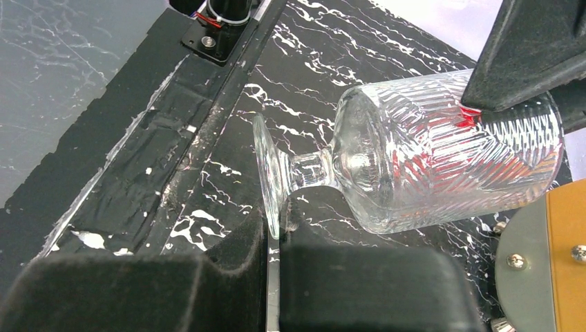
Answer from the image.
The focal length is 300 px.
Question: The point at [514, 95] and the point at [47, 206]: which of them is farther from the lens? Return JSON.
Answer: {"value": "point at [47, 206]"}

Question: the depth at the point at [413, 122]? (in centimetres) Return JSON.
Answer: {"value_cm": 11.0}

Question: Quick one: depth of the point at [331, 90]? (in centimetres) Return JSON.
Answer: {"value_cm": 49.4}

